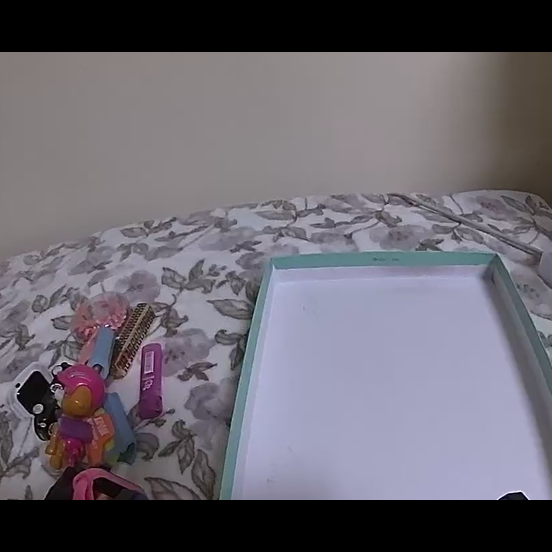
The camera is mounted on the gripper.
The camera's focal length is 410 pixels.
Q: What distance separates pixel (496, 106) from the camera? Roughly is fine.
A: 20 inches.
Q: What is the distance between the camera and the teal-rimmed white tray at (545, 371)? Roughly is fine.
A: 10 inches.
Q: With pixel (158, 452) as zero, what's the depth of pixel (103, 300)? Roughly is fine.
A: 6 inches.
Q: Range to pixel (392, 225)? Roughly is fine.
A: 20 inches.
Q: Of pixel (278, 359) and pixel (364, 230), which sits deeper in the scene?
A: Pixel (364, 230).
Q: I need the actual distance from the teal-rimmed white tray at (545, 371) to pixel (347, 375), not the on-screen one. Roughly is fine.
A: 6 inches.
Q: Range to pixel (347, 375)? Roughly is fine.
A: 12 inches.
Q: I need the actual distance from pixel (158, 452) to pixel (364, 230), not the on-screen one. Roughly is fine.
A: 13 inches.
